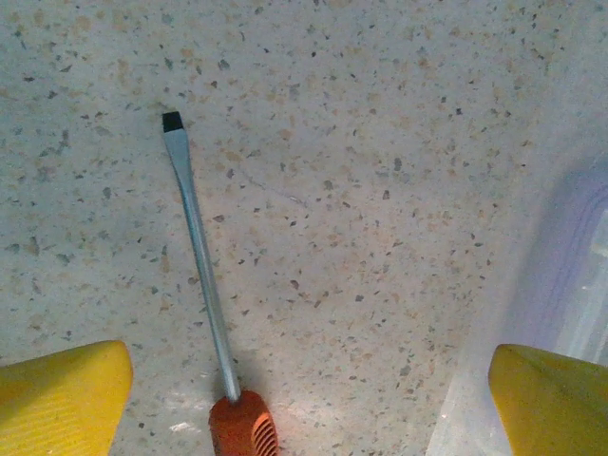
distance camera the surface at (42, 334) 12.2 centimeters.
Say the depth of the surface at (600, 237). 15.5 centimeters.
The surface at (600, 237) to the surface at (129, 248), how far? 18.6 centimeters.
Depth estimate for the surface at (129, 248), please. 12.2 centimeters.
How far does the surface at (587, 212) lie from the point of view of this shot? 15.1 centimeters.
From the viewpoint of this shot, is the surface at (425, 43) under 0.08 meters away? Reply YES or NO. NO.
